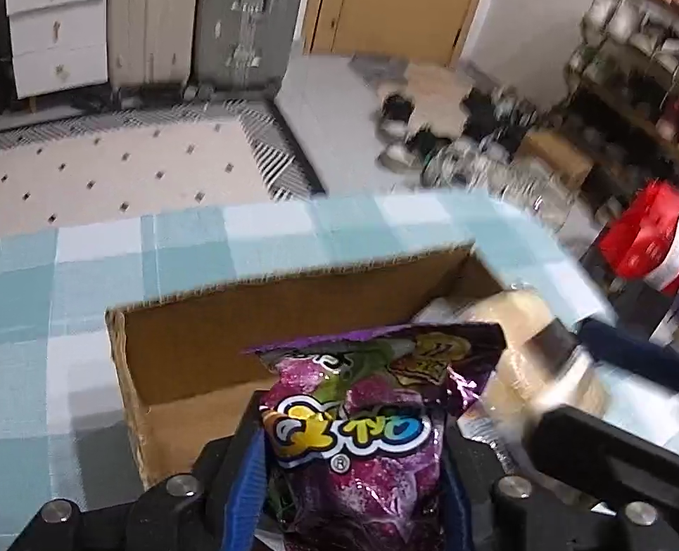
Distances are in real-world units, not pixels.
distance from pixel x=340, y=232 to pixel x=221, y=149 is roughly 120 cm
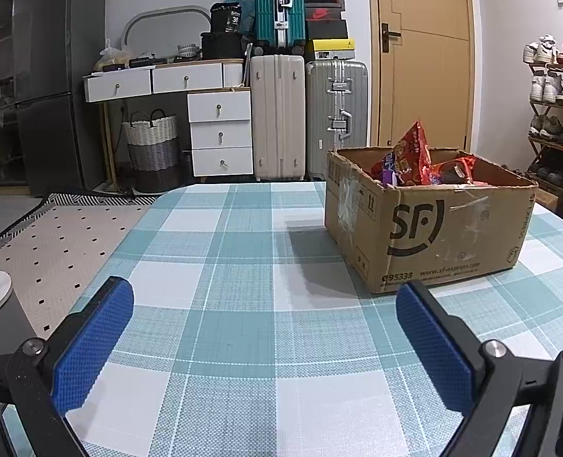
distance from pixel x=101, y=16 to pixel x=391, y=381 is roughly 253 cm
